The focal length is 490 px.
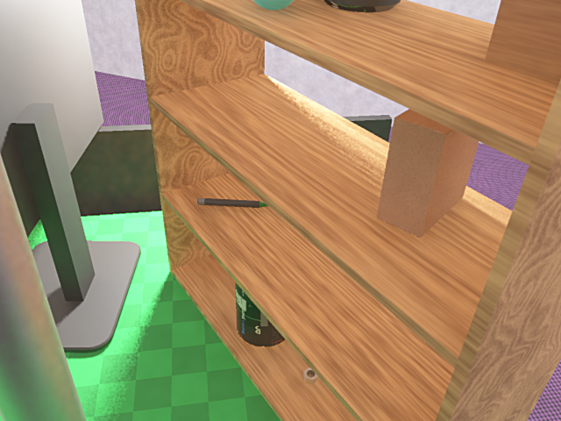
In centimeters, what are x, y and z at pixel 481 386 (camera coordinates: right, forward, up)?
(12.9, 31.5, -11.3)

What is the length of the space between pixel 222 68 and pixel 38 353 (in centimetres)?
42.9

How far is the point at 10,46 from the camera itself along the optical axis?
535mm

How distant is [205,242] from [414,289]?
312 mm

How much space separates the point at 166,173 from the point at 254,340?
24.8 cm

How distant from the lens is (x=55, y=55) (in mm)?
648

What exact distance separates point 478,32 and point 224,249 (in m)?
0.35

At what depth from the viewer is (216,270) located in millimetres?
753

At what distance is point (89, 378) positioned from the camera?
600 millimetres

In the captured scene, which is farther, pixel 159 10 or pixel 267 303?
pixel 159 10

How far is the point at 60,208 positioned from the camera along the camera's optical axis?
60.6cm

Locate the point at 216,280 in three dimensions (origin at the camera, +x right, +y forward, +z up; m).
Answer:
(-0.096, 0.736, -0.104)

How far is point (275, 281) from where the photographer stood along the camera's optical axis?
536 mm

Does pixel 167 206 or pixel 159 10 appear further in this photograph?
pixel 167 206

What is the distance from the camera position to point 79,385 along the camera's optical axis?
592mm

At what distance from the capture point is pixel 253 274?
0.55 metres
